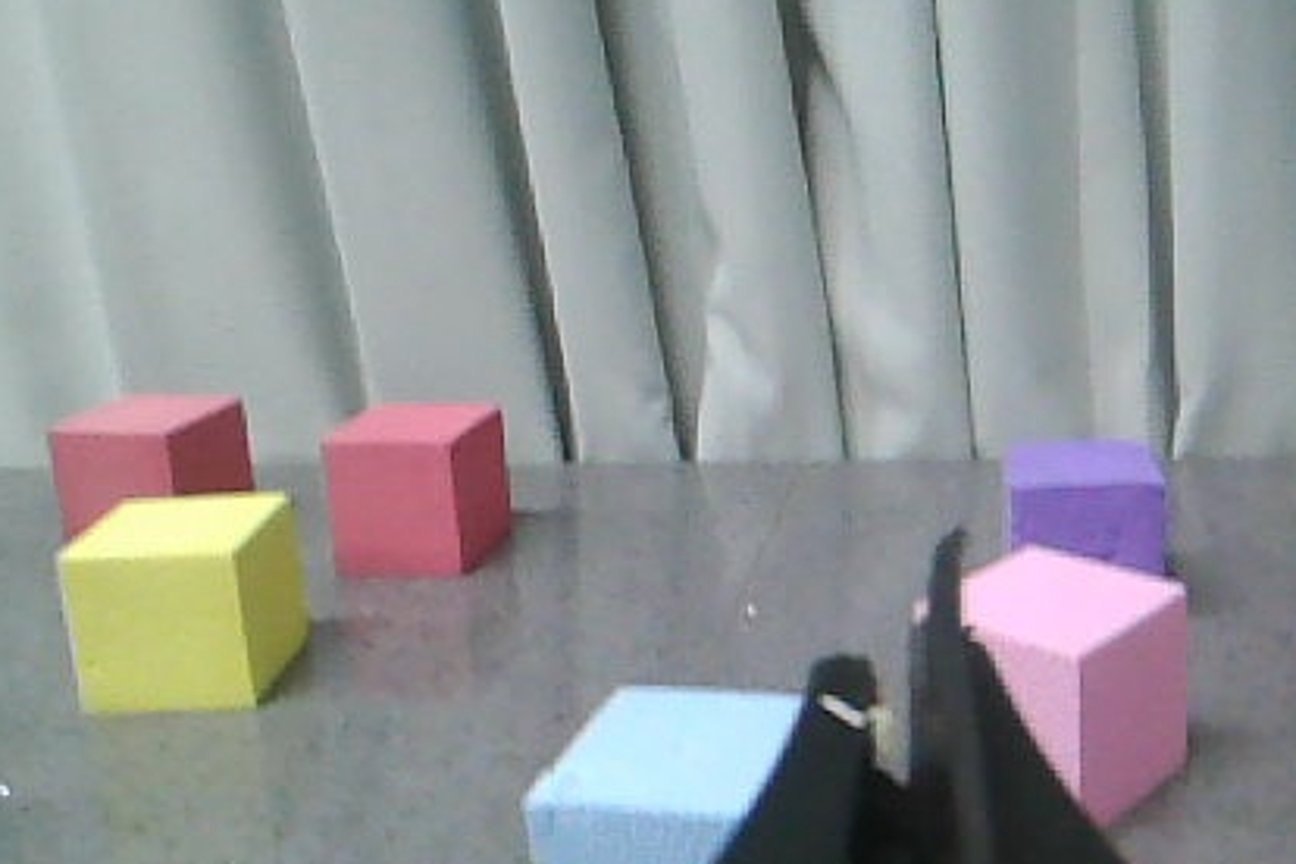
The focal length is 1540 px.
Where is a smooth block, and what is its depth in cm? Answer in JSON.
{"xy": [417, 477], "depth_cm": 66.3}
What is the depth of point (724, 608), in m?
0.63
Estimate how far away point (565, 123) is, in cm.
78.2
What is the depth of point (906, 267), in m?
0.79
